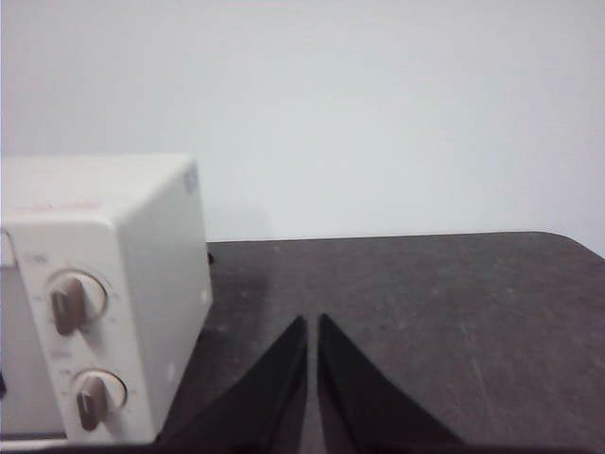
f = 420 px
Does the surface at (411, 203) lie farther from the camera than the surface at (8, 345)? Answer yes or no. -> Yes.
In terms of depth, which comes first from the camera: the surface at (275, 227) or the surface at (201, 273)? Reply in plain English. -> The surface at (201, 273) is nearer.
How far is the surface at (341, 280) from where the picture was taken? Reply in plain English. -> Somewhere near 605 millimetres.
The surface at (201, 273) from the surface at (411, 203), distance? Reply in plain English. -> It comes to 420 millimetres.
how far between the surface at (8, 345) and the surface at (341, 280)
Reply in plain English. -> I get 405 millimetres.
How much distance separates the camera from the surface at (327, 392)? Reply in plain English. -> Close to 98 millimetres.
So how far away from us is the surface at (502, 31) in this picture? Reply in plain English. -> The camera is 636 millimetres from the surface at (502, 31).
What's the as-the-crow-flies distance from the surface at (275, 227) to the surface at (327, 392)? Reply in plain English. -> approx 642 millimetres
